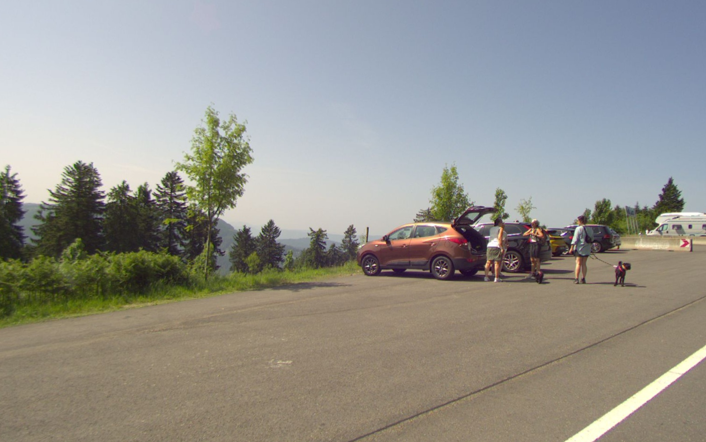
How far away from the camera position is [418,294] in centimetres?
1019

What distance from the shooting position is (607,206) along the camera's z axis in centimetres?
5139

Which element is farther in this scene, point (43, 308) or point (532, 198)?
point (532, 198)

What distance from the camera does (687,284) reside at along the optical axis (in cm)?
1170

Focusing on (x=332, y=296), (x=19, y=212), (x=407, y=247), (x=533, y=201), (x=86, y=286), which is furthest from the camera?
(x=19, y=212)

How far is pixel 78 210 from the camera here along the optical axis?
79037 mm

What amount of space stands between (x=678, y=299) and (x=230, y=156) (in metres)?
10.9

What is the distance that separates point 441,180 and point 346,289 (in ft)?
54.0

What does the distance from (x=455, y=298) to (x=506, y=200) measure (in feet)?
81.5

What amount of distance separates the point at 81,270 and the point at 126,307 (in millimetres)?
1568

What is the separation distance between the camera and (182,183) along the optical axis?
475 inches

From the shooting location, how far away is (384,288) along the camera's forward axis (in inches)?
443

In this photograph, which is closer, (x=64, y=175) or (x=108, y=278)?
(x=108, y=278)

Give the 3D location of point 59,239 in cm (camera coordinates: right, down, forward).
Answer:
(-4761, 289, 7474)

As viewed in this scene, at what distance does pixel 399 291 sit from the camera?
10.8 metres

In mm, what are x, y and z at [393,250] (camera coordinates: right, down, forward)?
(1254, 889, 14459)

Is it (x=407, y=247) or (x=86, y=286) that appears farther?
(x=407, y=247)

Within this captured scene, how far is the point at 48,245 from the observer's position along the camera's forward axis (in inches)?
2967

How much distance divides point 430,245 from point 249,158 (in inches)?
226

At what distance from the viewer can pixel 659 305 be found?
8.82 meters

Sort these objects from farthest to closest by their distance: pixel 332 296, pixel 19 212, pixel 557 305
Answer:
1. pixel 19 212
2. pixel 332 296
3. pixel 557 305

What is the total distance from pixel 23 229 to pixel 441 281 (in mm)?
83078

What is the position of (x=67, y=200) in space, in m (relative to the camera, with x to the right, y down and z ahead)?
(-46.84, -3.33, 75.67)
